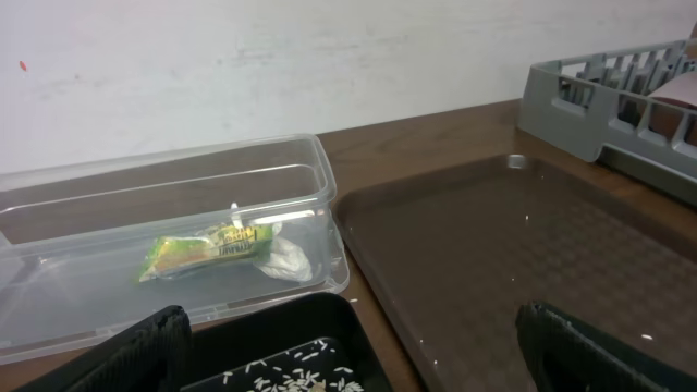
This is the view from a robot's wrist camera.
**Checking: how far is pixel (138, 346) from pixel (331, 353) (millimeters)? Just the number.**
205

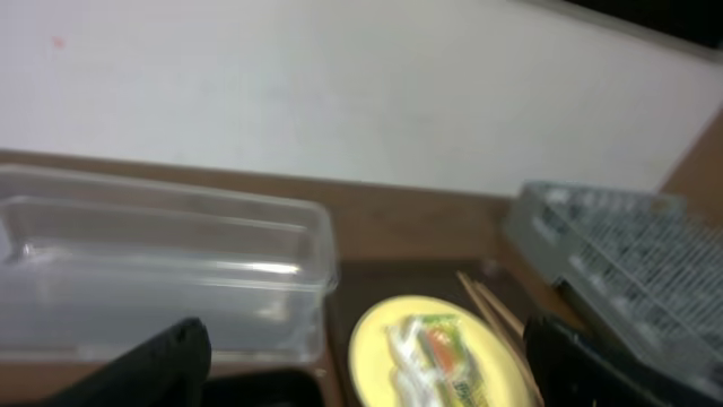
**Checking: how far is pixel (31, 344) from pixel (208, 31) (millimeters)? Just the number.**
408

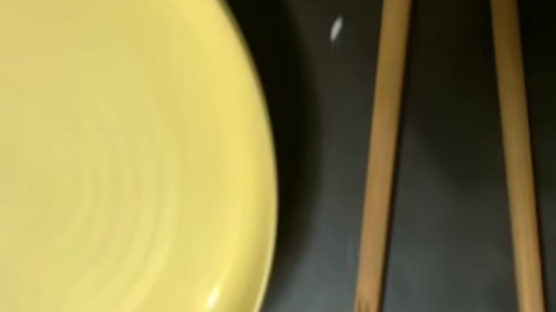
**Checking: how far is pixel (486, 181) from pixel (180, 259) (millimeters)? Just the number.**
95

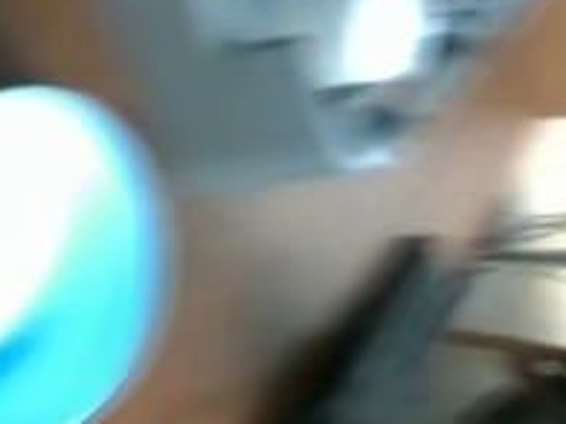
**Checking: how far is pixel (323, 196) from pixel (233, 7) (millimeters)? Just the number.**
156

